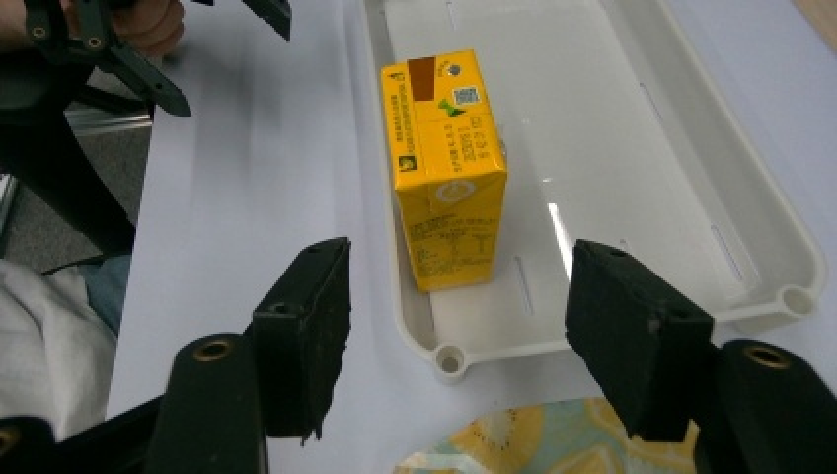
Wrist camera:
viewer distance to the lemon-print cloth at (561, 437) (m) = 0.167
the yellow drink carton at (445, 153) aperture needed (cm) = 3.9
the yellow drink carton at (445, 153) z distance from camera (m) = 0.156
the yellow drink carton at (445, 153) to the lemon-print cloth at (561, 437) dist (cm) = 11.9
